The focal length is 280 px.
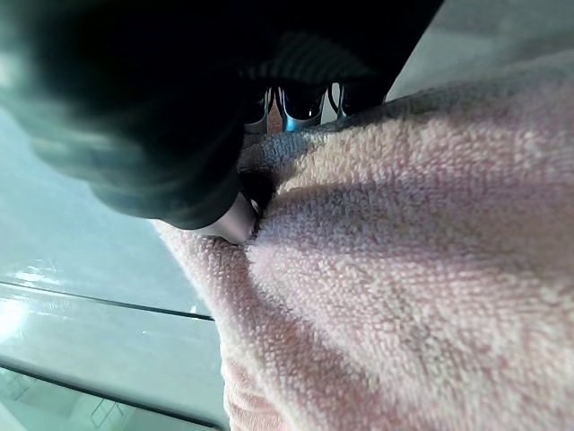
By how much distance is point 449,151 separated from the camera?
0.098m

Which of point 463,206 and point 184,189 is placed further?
point 463,206

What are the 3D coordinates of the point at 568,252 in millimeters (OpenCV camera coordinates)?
(90, 7, 85)

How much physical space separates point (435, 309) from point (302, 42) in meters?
0.092

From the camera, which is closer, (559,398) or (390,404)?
(559,398)

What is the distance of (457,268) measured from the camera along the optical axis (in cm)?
9.5

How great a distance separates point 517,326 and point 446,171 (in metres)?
0.053

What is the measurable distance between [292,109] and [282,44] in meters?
0.031

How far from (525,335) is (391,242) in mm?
46

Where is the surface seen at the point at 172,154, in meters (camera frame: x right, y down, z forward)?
(-0.023, -0.017, 0.064)

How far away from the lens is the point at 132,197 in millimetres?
73

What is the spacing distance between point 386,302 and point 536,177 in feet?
0.205

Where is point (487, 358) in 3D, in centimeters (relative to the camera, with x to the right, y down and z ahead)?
(6.7, 4.0, 8.8)

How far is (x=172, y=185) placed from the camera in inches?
2.75

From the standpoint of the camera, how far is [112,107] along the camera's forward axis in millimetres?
52

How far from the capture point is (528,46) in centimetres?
16.5

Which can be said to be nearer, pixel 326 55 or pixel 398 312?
pixel 326 55

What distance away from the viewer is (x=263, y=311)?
0.087 m

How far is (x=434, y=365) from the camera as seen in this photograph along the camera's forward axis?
0.310 feet

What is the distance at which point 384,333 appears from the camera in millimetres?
99

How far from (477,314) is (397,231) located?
1.40 inches
